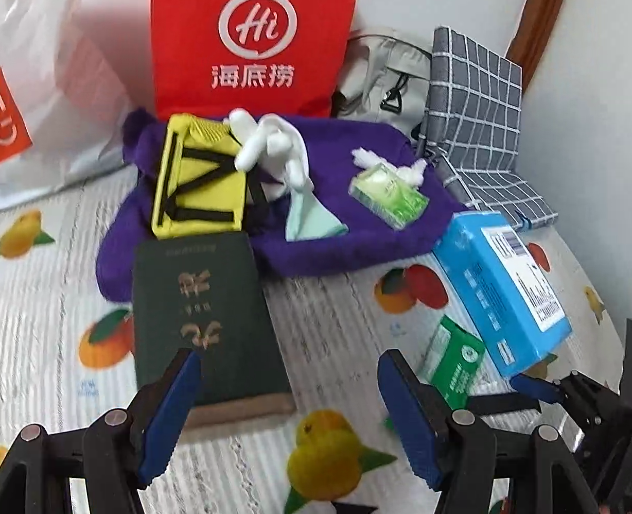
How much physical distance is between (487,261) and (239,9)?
1.134 ft

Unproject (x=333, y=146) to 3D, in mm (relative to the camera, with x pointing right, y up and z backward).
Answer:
(25, 146, -399)

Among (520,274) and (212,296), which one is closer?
(212,296)

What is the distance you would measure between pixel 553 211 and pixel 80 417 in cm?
69.0

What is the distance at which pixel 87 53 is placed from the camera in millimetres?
191

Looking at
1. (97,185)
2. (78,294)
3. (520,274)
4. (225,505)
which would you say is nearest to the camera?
(225,505)

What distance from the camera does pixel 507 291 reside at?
23.9cm

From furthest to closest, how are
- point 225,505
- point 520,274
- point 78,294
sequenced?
point 520,274 → point 78,294 → point 225,505

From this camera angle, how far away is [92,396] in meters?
0.16

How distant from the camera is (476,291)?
0.892ft

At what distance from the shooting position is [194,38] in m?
0.26

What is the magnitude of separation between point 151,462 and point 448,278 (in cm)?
30.8

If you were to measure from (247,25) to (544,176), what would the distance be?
676 millimetres

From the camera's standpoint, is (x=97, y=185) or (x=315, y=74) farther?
(x=315, y=74)

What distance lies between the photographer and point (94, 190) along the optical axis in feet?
0.90

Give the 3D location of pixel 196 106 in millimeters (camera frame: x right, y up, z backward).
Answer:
(-136, 178, -322)

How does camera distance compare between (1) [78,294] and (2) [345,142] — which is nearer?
(1) [78,294]

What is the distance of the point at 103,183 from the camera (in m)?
0.28

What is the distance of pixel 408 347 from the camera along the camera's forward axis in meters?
0.25

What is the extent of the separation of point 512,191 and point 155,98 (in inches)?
21.53

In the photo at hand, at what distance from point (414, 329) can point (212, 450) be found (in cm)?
18.7

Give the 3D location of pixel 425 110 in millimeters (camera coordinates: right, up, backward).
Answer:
(160, 210, -403)

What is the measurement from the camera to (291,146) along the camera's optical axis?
0.24m
